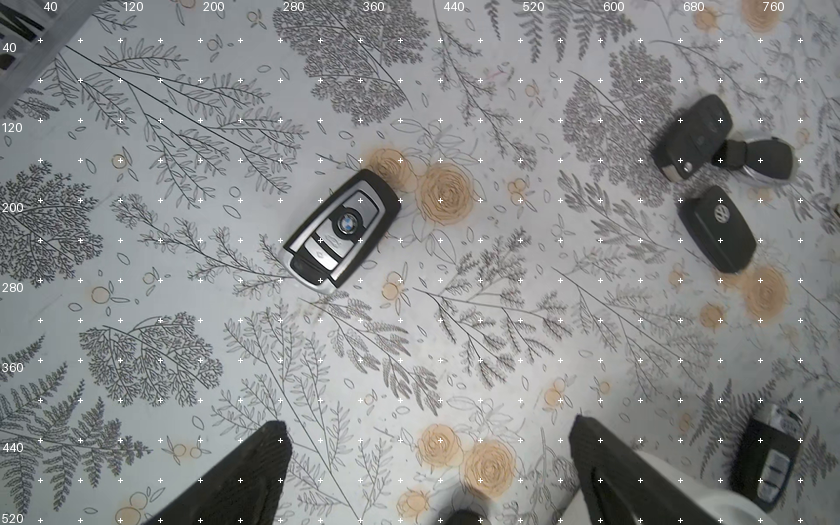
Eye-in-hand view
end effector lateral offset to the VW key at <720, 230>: Right: 217 mm.
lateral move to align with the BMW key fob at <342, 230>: Left: 48 mm.
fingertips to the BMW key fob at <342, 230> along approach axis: 100 mm.
